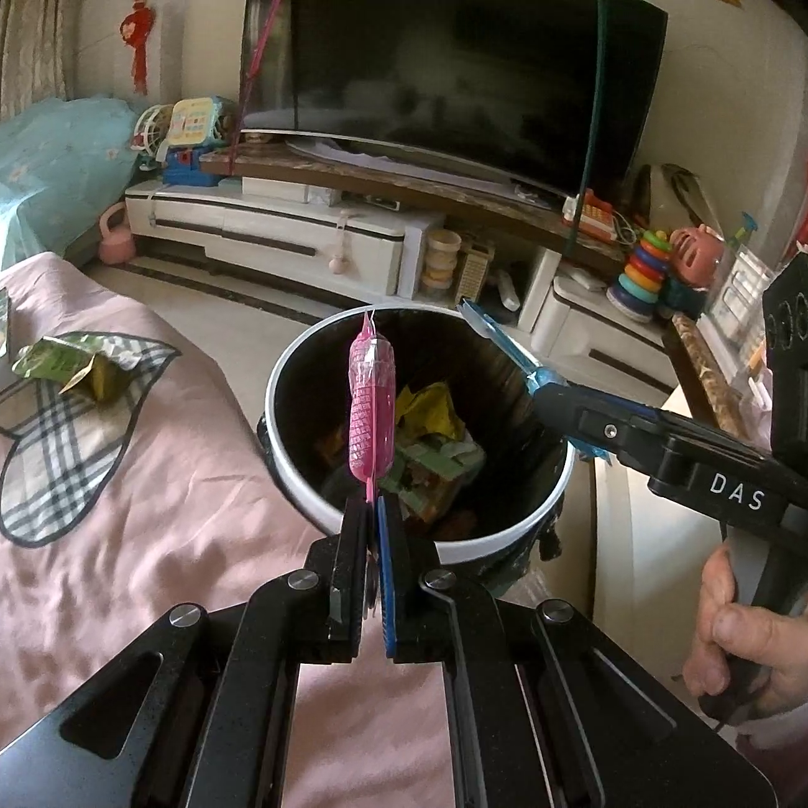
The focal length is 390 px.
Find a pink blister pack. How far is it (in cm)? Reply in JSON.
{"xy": [371, 396], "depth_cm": 13.4}
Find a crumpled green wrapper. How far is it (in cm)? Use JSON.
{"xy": [68, 368], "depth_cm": 22.5}
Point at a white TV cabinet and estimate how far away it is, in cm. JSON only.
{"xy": [285, 240], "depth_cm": 104.4}
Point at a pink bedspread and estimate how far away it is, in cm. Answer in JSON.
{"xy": [105, 560], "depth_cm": 16.6}
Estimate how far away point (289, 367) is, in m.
0.252
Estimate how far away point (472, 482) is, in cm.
32.3
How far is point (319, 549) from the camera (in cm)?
9.6
